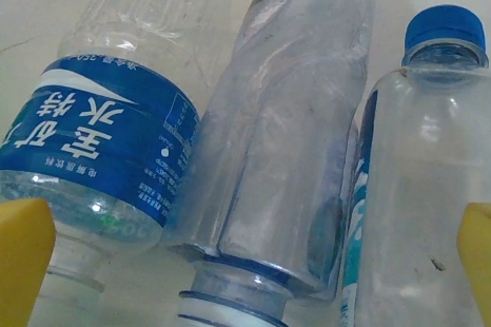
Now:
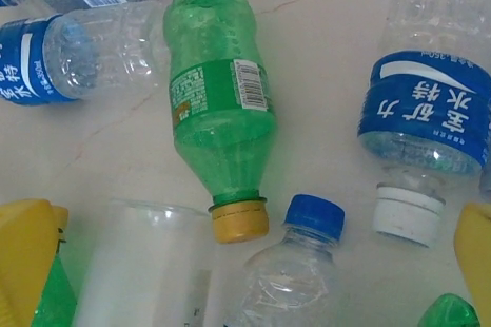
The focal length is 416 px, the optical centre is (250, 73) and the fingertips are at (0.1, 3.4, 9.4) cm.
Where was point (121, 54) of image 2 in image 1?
out of view
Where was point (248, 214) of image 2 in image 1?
out of view
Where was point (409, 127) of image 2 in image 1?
[15, 157]
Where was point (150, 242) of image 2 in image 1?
out of view
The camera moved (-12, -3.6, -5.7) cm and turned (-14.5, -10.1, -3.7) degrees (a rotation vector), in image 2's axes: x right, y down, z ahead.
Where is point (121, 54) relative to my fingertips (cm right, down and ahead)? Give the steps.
In image 1: out of view, so can't triangulate
Depth by eye ≈ 26.5 cm
Right of the camera = (x - centre x) * depth / focal length = (121 - 250) * 26.5 / 416 = -8.2 cm
Down from the camera = (y - centre y) * depth / focal length = (54 - 73) * 26.5 / 416 = -1.2 cm
Offset = (right, down, depth) - fingertips = (-8.2, -1.2, 26.5) - (0.1, 3.4, 9.4) = (-8.3, -4.6, 17.1) cm
Between the fingers? no
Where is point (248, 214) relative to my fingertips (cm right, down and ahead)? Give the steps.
In image 1: out of view, so can't triangulate
Depth by eye ≈ 21.3 cm
Right of the camera = (x - centre x) * depth / focal length = (248 - 250) * 21.3 / 416 = -0.1 cm
Down from the camera = (y - centre y) * depth / focal length = (214 - 73) * 21.3 / 416 = 7.2 cm
Offset = (right, down, depth) - fingertips = (-0.1, 7.2, 21.3) - (0.1, 3.4, 9.4) = (-0.2, 3.8, 11.9) cm
Between the fingers? no
